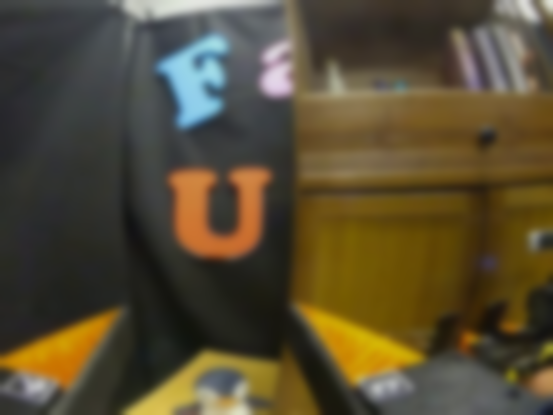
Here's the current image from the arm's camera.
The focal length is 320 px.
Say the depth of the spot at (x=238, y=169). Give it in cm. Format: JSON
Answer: {"value_cm": 90.1}
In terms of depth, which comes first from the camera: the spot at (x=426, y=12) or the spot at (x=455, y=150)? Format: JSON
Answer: {"value": "spot at (x=455, y=150)"}
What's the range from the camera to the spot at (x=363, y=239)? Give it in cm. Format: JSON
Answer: {"value_cm": 40.2}
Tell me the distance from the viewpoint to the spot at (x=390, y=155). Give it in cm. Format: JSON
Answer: {"value_cm": 38.3}
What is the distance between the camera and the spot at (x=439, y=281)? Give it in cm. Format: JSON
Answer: {"value_cm": 39.5}
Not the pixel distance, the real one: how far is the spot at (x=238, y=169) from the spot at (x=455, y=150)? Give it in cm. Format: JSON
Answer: {"value_cm": 64.0}
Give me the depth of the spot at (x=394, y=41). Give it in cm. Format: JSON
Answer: {"value_cm": 70.6}
